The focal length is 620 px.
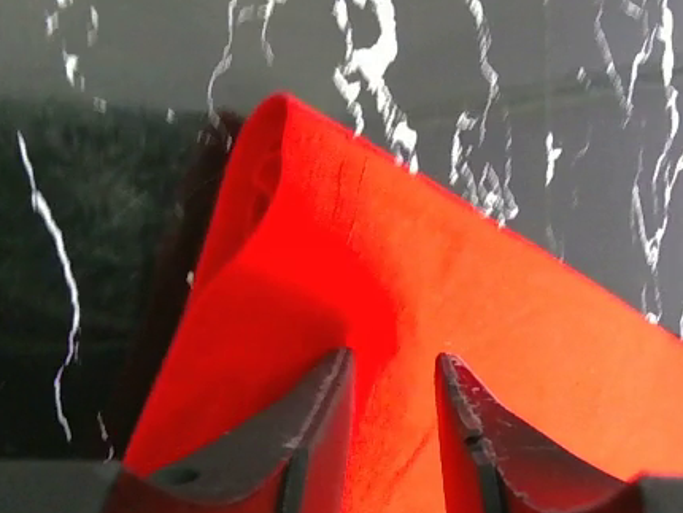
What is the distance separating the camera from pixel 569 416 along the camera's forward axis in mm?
210

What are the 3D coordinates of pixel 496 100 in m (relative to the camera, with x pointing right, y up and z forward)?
(0.048, 0.048, 0.189)

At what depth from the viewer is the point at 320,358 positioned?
14.1 cm

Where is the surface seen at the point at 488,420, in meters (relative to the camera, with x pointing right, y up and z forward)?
(0.023, -0.026, 0.096)

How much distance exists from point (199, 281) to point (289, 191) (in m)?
0.027

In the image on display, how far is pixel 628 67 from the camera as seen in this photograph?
239mm

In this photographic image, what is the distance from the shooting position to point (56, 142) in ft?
0.376

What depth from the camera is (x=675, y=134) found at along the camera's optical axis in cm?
26.9

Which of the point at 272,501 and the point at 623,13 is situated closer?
the point at 272,501

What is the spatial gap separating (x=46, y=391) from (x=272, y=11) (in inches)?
3.55

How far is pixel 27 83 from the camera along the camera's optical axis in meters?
0.112

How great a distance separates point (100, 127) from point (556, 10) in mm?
158

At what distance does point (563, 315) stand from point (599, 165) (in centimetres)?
6.5

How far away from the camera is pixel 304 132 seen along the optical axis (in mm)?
137

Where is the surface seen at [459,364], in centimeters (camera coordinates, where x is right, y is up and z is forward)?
(2.5, -2.3, 13.0)

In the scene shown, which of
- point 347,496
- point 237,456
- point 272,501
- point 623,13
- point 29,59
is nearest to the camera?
point 272,501

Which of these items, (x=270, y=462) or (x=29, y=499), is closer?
(x=29, y=499)

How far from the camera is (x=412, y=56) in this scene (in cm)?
16.7

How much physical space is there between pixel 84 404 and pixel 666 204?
0.249 meters

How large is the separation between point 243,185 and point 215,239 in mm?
13

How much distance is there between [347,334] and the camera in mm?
146

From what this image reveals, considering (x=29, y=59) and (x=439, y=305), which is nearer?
(x=29, y=59)

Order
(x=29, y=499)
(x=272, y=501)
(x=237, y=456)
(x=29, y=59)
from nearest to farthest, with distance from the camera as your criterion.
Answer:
1. (x=29, y=499)
2. (x=272, y=501)
3. (x=237, y=456)
4. (x=29, y=59)
